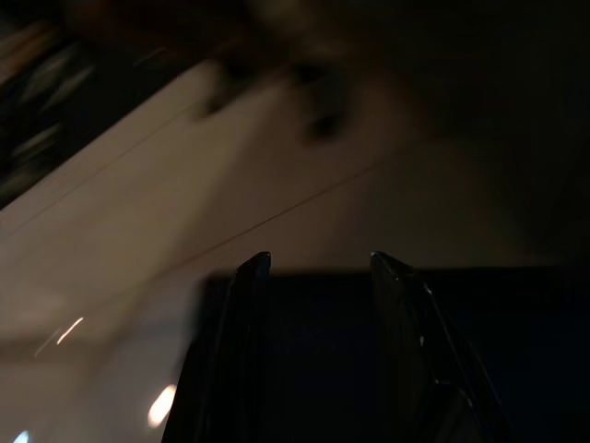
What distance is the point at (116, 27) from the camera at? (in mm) That's 871 mm.
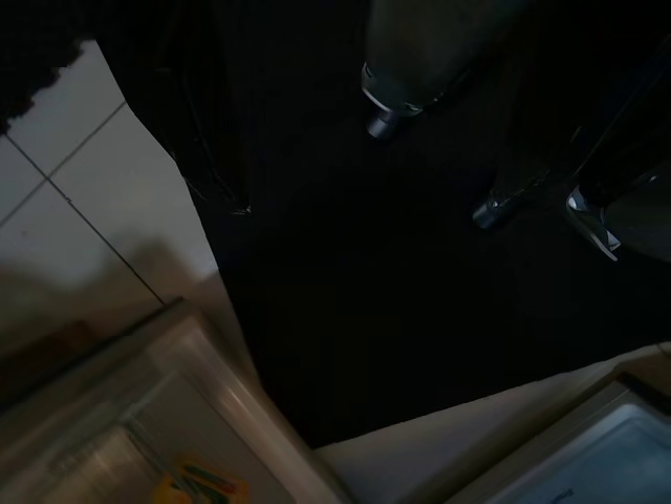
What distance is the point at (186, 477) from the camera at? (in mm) That's 362 mm.
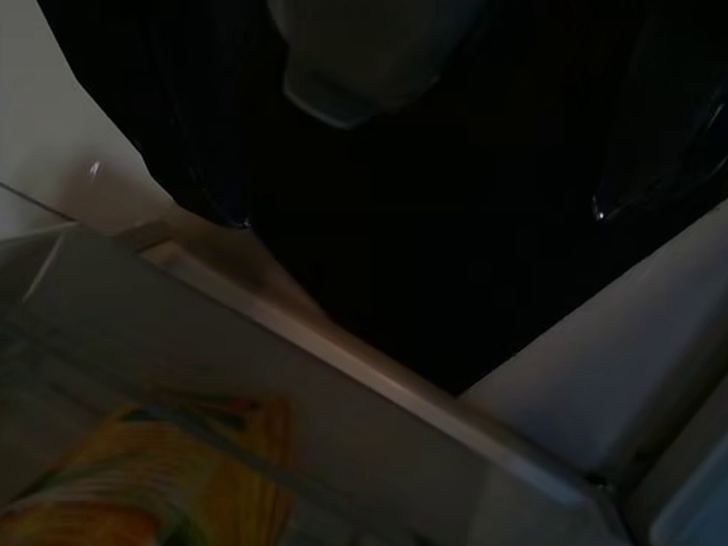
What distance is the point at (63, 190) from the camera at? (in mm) That's 603 mm.
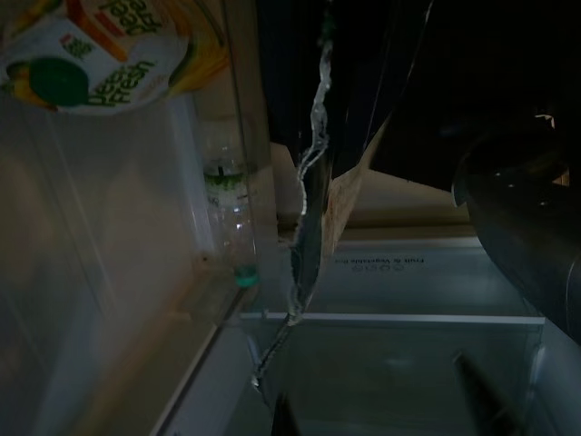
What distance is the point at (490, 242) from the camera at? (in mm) That's 289 mm.
